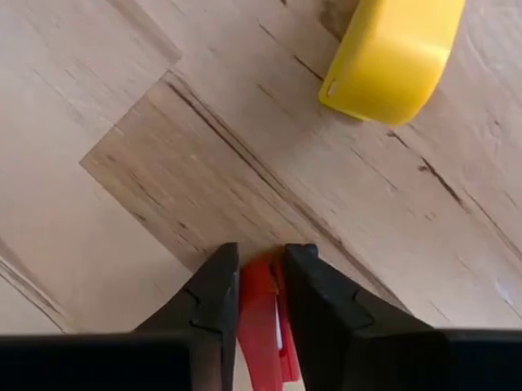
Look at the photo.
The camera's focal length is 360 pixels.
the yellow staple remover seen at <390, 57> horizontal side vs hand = right
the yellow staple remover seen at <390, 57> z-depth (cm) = 7.0
